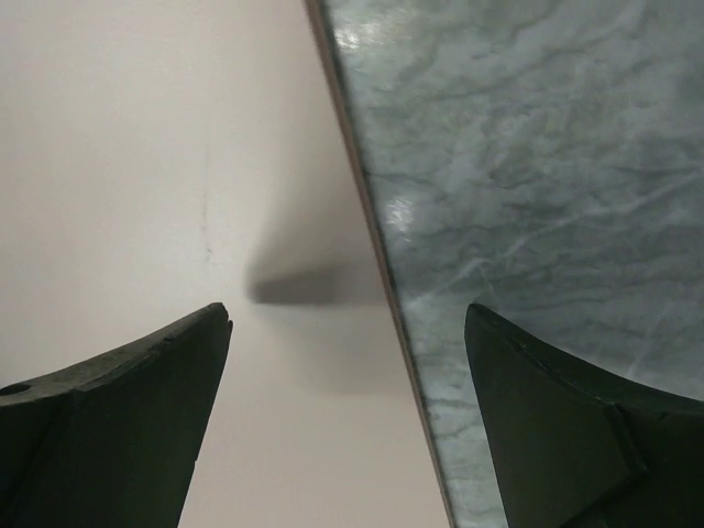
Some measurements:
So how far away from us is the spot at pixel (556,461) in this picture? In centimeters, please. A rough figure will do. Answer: Estimated at 8 centimeters.
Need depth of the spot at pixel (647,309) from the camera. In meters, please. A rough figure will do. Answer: Roughly 0.13 meters from the viewpoint.
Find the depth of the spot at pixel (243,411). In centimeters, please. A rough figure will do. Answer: Estimated at 20 centimeters.
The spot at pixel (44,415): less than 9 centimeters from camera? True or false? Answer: true
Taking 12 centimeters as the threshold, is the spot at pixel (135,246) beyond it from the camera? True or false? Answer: true
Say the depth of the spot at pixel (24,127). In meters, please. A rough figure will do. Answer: Around 0.17 meters.
